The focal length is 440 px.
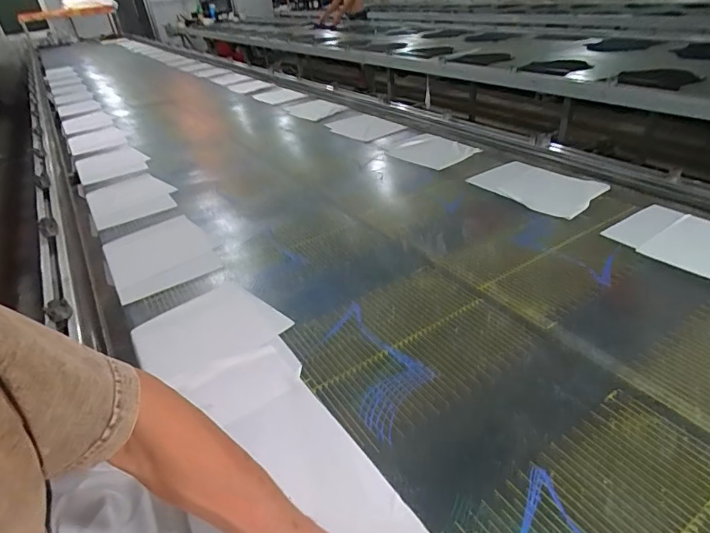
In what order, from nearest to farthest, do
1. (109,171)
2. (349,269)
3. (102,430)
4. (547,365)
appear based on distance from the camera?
(102,430), (547,365), (349,269), (109,171)

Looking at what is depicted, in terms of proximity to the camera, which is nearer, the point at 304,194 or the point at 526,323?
the point at 526,323

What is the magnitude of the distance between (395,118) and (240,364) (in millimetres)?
1188

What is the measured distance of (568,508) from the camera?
476 millimetres

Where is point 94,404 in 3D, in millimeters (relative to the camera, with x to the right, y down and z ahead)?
(-182, 96, 307)

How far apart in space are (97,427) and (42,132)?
1.873 metres

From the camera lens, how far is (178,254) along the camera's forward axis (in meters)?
0.976

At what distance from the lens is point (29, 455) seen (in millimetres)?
276

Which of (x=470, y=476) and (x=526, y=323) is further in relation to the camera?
(x=526, y=323)

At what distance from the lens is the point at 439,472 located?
1.709 feet

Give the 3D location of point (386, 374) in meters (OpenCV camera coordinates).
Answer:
(0.047, 0.161, 0.654)

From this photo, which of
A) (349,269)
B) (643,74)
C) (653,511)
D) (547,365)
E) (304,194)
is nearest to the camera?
(653,511)

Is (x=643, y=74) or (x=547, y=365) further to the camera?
(x=643, y=74)

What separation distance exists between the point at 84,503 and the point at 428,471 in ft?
1.268

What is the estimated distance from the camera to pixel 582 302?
2.415ft

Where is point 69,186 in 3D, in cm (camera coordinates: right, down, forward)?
(-90.1, -25.1, 138.8)

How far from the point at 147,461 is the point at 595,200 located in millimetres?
1014

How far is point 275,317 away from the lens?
77.1cm

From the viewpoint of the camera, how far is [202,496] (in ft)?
1.206

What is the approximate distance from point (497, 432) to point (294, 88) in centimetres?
188.9

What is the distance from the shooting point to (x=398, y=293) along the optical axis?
81.4 centimetres

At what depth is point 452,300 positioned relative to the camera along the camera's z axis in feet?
2.544

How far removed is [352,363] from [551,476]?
0.977 ft
